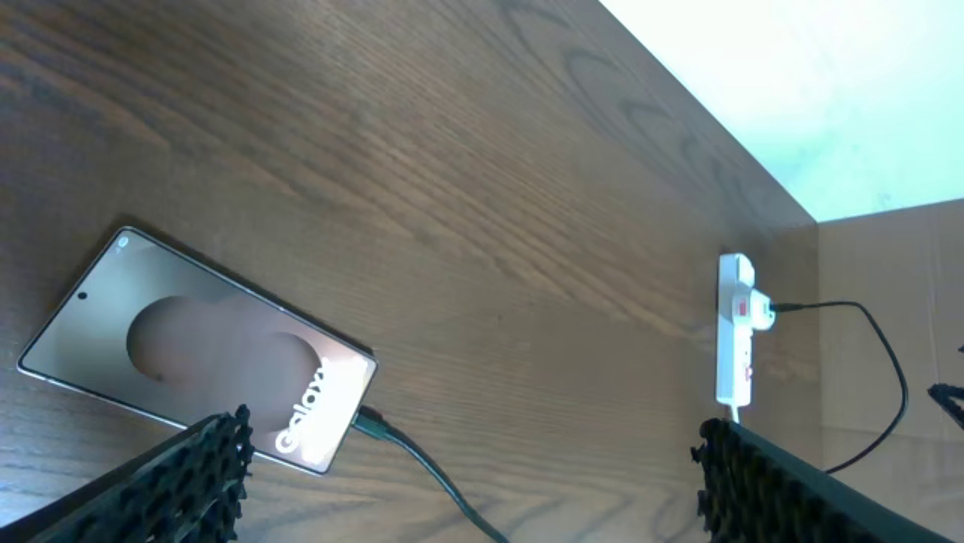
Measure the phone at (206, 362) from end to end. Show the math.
Real size: about 16.2 cm
Edges: (68, 294), (347, 431)
Size in the image = sqrt((347 - 68)^2 + (431 - 294)^2) = 311 px
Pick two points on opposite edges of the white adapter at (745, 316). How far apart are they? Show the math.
Real size: about 20.0 cm
Edges: (744, 405), (747, 258)
Size in the image = sqrt((747 - 744)^2 + (405 - 258)^2) = 147 px
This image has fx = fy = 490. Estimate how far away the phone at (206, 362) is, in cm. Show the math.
Distance = focal length * real size / size in the image = 490 * 16.2 / 311 = 25.5 cm
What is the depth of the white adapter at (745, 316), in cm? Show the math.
Distance = focal length * real size / size in the image = 490 * 20.0 / 147 = 66.7 cm
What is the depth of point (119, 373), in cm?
23.7
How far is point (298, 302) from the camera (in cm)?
30.3
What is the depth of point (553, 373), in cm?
44.9
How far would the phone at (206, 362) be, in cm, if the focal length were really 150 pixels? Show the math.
Distance = focal length * real size / size in the image = 150 * 16.2 / 311 = 7.8 cm
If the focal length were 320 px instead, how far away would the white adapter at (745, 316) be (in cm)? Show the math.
Distance = focal length * real size / size in the image = 320 * 20.0 / 147 = 43.5 cm
